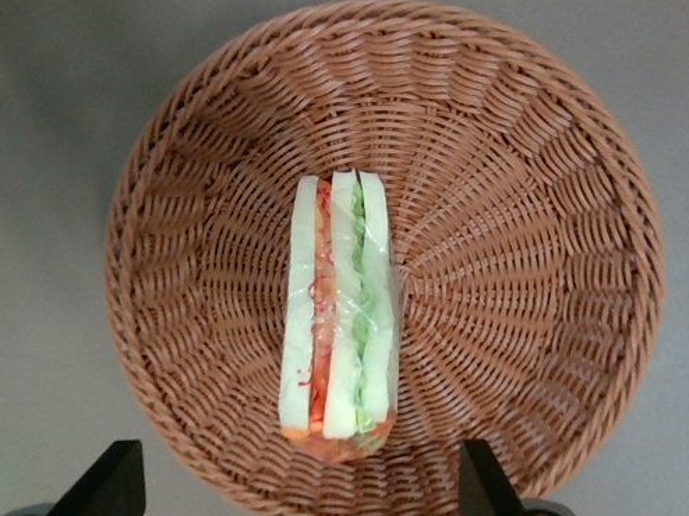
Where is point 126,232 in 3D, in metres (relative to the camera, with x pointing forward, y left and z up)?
(0.285, 0.113, 0.013)

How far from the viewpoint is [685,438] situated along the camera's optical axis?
331 mm

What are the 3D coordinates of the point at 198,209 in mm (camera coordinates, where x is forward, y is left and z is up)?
(320, 85, 28)

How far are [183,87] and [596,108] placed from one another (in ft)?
0.658

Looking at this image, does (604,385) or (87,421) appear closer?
(604,385)

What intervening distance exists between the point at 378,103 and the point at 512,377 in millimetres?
180

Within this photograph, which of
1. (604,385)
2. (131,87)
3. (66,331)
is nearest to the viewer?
(604,385)

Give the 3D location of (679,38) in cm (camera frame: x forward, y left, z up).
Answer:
(29.2, -18.6, 12.2)

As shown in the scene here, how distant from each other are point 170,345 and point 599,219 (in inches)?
9.73

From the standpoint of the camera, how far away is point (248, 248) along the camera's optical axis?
324 mm

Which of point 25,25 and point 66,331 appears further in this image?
point 66,331

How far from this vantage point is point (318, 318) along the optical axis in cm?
23.9

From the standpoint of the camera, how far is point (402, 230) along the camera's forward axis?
1.022ft

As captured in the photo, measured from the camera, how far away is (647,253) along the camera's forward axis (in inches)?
10.37

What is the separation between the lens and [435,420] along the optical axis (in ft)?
1.086

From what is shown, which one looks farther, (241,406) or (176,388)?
(241,406)

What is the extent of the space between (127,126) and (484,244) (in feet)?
0.740

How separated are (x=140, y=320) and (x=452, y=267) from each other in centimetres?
17.8

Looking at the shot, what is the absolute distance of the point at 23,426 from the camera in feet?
1.246

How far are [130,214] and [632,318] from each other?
26.4 centimetres

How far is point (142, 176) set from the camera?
27.9 cm

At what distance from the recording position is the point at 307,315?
240 mm

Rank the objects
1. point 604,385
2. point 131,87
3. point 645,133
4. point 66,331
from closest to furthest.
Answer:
point 604,385, point 645,133, point 131,87, point 66,331
